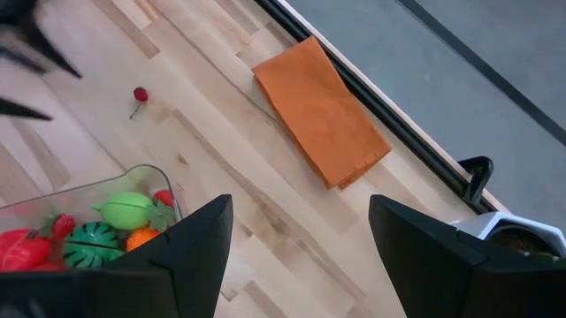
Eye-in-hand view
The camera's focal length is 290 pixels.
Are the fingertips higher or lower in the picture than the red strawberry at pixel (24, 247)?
higher

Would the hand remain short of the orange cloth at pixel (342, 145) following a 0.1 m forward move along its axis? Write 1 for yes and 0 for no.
1

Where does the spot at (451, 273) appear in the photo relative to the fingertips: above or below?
below

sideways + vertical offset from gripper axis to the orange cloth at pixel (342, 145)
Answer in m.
right by 0.082 m / down by 0.083 m

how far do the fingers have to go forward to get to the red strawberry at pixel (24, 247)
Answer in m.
0.191 m

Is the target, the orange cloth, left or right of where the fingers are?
right

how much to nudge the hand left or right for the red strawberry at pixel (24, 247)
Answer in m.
left by 0.327 m

